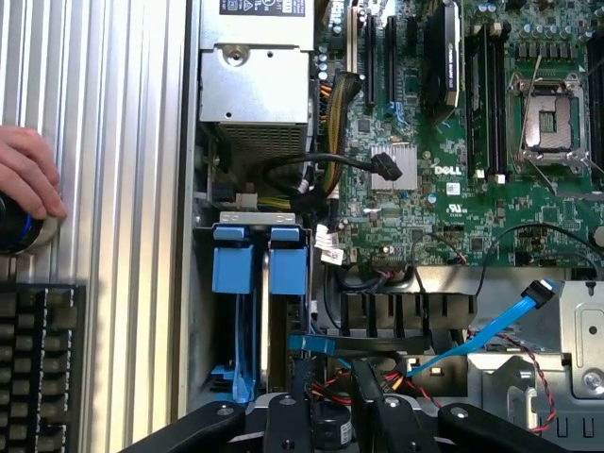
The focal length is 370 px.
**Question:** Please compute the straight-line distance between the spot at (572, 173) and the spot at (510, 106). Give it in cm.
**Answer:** Approximately 9.2 cm

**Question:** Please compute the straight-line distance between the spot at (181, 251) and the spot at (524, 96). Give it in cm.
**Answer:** Approximately 36.2 cm

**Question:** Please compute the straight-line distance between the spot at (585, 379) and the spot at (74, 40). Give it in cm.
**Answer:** Approximately 56.6 cm

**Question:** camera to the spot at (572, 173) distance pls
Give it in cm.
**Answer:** Approximately 36.8 cm

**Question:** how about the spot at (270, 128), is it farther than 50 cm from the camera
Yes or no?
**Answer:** No

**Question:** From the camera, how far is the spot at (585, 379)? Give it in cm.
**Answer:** Approximately 27.3 cm

